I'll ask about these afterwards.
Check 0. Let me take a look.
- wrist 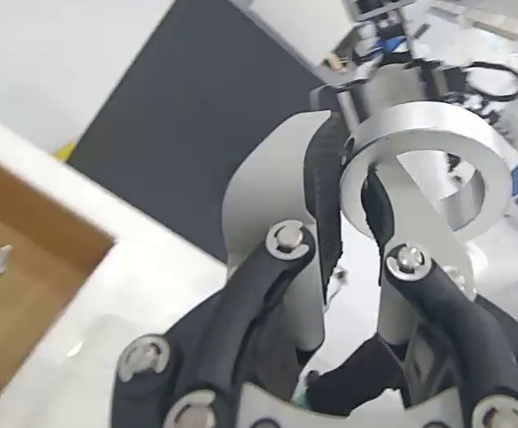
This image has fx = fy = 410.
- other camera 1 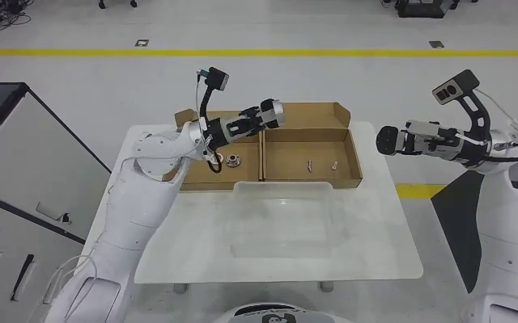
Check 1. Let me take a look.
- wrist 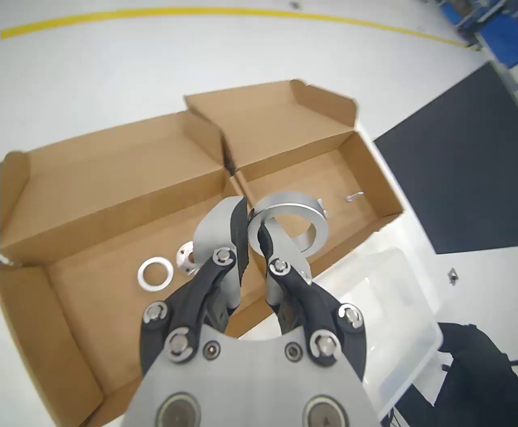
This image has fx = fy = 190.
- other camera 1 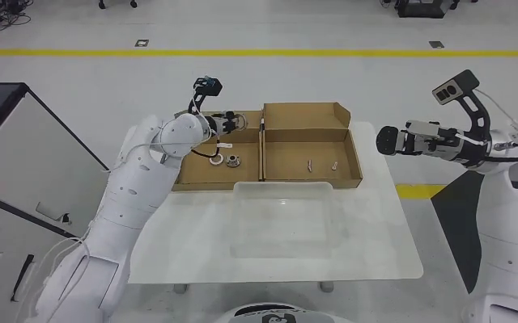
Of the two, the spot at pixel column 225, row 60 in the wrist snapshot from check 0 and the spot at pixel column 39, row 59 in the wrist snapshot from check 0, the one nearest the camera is the spot at pixel column 225, row 60 in the wrist snapshot from check 0.
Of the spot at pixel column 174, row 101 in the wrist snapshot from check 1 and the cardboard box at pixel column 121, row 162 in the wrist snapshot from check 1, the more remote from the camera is the spot at pixel column 174, row 101 in the wrist snapshot from check 1.
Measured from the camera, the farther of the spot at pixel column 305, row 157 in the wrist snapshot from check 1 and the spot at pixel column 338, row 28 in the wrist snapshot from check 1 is the spot at pixel column 338, row 28 in the wrist snapshot from check 1.
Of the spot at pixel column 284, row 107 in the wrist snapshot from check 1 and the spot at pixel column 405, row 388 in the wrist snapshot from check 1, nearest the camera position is the spot at pixel column 405, row 388 in the wrist snapshot from check 1.
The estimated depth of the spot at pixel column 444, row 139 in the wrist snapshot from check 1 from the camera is 82.0 centimetres.
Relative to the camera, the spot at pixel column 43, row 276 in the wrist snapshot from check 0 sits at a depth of 52.0 centimetres.
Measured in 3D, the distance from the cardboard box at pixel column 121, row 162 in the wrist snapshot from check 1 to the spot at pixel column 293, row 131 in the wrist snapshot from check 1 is 33.9 centimetres.
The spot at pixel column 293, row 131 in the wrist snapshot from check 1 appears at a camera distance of 40.8 centimetres.
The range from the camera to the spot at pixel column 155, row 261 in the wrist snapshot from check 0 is 63.2 centimetres.
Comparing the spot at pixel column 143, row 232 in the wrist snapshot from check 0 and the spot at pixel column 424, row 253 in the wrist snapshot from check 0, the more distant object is the spot at pixel column 143, row 232 in the wrist snapshot from check 0.
